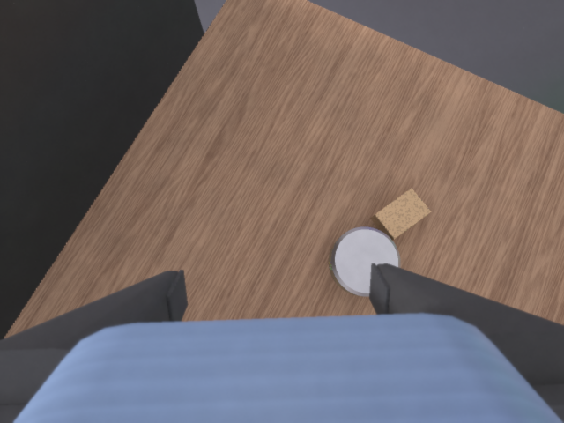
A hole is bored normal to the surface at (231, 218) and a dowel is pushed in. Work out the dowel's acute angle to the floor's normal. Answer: 0°
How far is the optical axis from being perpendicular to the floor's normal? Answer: 78°
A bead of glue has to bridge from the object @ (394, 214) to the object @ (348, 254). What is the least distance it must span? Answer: 0.5 cm
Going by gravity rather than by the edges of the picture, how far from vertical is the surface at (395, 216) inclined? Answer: 90°
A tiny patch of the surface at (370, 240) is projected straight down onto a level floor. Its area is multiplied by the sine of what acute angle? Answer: 90°
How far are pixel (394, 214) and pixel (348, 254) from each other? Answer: 8.1 cm
